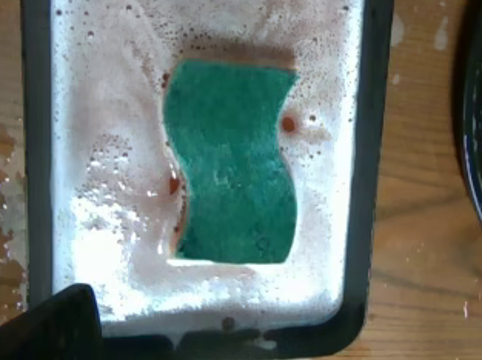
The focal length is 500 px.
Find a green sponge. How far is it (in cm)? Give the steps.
Position in the image: (224, 103)
Opposite edges: (229, 63), (231, 261)
Size in the image = sqrt((231 - 229)^2 + (261 - 63)^2) = 198 px
Real size: about 11.2 cm
Distance = focal length * real size / size in the image = 500 * 11.2 / 198 = 28.3 cm
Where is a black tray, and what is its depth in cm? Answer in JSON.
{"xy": [210, 348], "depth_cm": 29.9}
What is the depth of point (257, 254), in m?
0.29
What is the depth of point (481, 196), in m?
0.34
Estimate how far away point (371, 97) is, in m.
0.30
